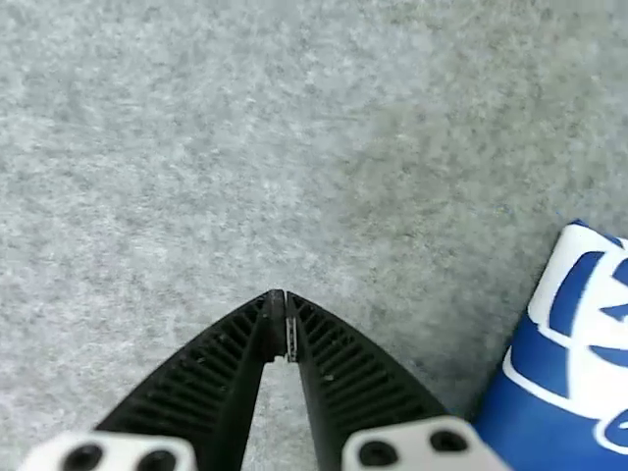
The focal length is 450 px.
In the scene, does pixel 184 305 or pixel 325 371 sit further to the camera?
pixel 184 305

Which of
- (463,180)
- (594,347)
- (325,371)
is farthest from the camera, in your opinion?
(463,180)

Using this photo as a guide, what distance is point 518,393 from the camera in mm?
154

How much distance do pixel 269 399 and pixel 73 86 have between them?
0.131 meters

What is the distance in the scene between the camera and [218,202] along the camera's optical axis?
0.516ft

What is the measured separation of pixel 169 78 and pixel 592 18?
14.6 cm

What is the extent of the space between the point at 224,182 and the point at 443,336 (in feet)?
0.330

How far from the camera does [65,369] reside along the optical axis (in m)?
0.166

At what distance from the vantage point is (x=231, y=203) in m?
0.158

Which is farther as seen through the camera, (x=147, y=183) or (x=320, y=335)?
(x=147, y=183)

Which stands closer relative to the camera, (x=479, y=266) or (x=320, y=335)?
(x=320, y=335)

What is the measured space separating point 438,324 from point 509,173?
0.061m

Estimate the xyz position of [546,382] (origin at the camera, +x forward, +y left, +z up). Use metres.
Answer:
(0.147, -0.080, -0.050)

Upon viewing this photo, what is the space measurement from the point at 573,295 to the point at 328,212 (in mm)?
88

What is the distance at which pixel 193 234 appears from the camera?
15.9cm

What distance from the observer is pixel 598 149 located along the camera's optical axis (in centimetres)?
16.1

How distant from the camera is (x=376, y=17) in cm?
14.9

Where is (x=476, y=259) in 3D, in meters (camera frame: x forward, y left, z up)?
(0.166, -0.065, -0.011)

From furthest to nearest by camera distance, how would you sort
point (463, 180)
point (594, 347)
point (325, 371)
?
point (463, 180)
point (594, 347)
point (325, 371)

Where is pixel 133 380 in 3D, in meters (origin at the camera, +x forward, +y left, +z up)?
(0.168, 0.063, -0.056)

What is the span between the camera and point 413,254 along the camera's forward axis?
0.540ft

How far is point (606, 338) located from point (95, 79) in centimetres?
18.3

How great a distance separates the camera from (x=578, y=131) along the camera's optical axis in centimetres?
16.0
